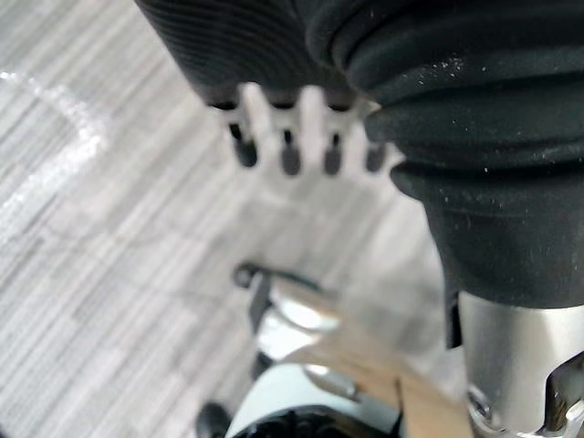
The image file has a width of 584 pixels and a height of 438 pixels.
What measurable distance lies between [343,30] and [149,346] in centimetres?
60.3

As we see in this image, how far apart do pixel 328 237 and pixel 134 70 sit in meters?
0.518

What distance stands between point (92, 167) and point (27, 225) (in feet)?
0.516

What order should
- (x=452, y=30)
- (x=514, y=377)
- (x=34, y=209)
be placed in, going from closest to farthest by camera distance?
(x=452, y=30)
(x=514, y=377)
(x=34, y=209)

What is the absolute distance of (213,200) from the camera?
21.69 inches

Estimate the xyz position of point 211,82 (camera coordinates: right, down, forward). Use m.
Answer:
(-0.033, -0.053, 0.102)

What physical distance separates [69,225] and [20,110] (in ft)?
0.830

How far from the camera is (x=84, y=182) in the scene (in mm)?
527

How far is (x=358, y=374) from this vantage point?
21.5 cm

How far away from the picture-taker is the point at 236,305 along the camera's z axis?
54.0cm

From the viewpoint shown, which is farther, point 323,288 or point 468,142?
point 323,288

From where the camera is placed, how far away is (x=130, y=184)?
53.7 centimetres

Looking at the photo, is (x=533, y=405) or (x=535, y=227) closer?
(x=535, y=227)

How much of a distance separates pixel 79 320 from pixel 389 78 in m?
0.648

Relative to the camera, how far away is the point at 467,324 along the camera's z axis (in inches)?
5.00

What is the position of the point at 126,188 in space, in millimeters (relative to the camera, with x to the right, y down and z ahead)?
(-338, -74, 535)

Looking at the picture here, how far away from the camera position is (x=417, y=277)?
59.0 centimetres

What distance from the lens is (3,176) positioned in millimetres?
516

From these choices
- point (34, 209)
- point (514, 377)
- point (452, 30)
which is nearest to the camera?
point (452, 30)

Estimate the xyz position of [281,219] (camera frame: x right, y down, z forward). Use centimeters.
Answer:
(-3.9, -1.5, 56.4)

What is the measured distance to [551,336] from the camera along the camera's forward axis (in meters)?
0.097

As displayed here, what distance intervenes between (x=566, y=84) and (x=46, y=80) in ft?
2.575
